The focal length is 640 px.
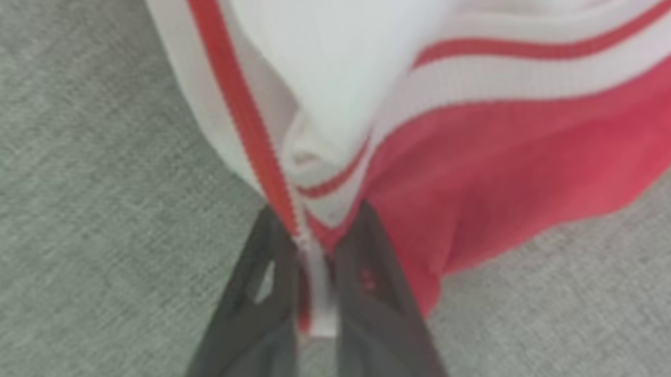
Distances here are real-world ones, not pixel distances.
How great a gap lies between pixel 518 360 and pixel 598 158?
4.7 centimetres

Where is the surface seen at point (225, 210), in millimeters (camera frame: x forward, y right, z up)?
(118, -20, -4)

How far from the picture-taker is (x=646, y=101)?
116mm

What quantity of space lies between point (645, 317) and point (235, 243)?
9.1 cm

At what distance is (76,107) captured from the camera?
110mm

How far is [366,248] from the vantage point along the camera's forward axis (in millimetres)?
93

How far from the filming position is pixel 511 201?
121mm

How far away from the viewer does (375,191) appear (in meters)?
0.112

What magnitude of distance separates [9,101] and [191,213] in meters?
0.036

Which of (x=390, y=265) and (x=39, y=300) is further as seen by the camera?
(x=39, y=300)

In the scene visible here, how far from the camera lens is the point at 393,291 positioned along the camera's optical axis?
3.29 inches

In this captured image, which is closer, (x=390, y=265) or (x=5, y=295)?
(x=390, y=265)

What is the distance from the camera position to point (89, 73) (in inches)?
4.31

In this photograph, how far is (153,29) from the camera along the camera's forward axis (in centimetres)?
10.9

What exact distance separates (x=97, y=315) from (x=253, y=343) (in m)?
0.057

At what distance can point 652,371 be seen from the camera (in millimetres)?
143

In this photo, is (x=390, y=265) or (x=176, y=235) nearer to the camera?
(x=390, y=265)

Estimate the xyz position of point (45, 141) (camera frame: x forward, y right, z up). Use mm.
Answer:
(111, -51, 8)

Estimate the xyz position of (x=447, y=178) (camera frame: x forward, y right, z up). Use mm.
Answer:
(116, 21, 2)
